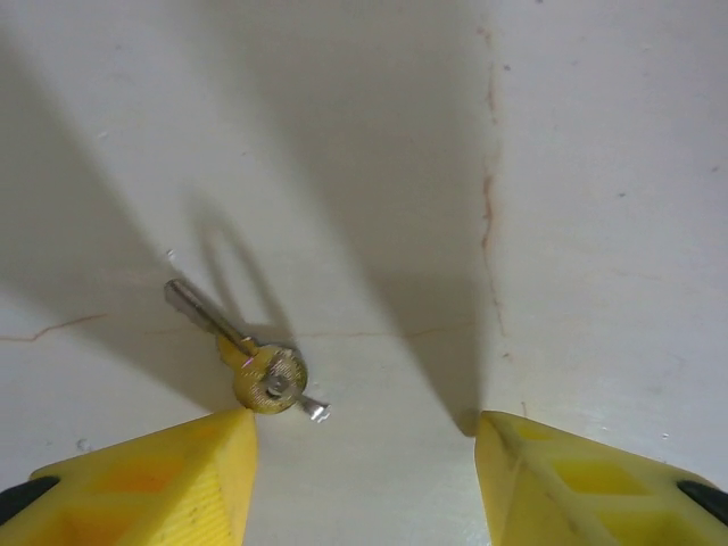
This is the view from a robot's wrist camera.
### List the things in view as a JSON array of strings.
["key", "left gripper finger", "right gripper finger", "pale cracked surface"]

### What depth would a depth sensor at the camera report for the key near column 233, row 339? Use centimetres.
8.9cm

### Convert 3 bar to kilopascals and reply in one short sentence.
3 bar is 300 kilopascals.

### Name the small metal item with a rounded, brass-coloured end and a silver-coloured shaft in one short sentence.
It is a key.

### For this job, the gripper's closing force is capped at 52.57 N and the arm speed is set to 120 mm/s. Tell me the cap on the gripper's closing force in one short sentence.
The closing force is capped at 52.57 N.

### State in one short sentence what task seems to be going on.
The gripper seems to be getting ready to pick up a key.

